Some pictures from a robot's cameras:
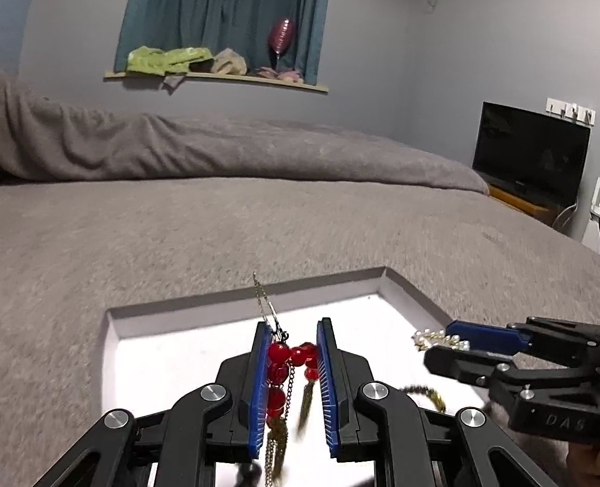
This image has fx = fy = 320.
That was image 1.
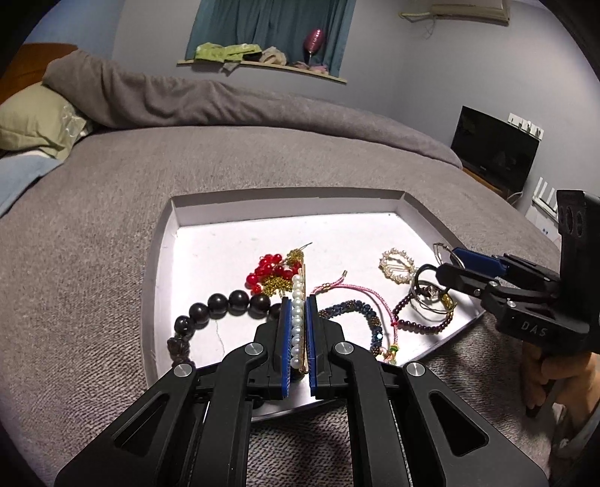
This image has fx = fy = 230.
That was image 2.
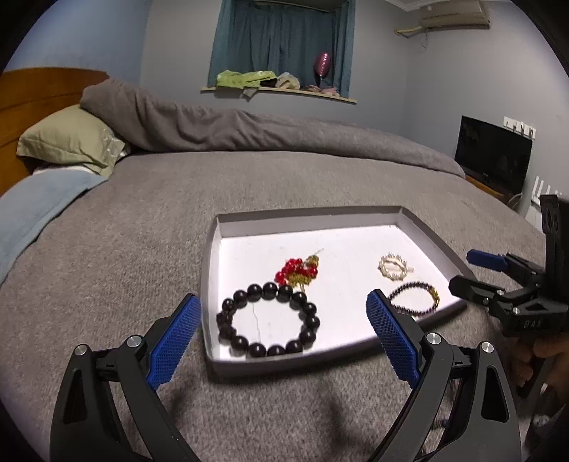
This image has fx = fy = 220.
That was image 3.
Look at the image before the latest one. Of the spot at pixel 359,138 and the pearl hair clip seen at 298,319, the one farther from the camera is the spot at pixel 359,138.
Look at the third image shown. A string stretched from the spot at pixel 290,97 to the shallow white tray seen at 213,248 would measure 2.204 metres.
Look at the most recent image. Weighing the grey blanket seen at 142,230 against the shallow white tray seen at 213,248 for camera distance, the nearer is the shallow white tray.
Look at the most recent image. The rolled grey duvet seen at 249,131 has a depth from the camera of 0.731 metres.
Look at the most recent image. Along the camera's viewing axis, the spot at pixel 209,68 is 1.565 metres out.
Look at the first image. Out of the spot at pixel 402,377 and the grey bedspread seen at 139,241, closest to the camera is the spot at pixel 402,377.
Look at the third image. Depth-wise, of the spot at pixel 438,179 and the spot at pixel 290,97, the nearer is the spot at pixel 438,179.
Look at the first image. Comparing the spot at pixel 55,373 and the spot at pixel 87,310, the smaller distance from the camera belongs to the spot at pixel 55,373.
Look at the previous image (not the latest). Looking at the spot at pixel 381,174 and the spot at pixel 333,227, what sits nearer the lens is the spot at pixel 333,227.
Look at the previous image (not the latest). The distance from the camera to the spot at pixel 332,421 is 0.103 metres.
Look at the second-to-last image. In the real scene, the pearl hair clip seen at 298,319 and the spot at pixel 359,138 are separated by 0.816 metres, point to point.
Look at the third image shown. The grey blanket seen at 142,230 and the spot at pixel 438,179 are 0.966 metres apart.
